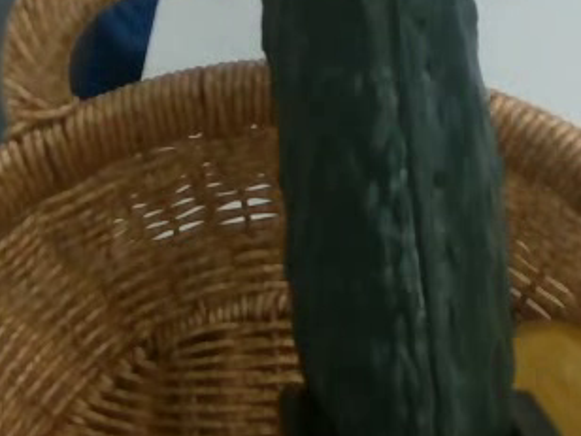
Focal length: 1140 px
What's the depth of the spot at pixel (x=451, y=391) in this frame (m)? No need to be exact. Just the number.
0.15
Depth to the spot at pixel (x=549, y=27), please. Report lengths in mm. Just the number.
385
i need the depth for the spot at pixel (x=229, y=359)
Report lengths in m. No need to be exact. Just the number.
0.34
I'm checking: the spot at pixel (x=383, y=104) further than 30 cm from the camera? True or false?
false
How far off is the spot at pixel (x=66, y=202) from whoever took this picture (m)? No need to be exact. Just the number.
0.31
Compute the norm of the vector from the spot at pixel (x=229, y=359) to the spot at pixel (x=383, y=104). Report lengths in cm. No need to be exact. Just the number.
20
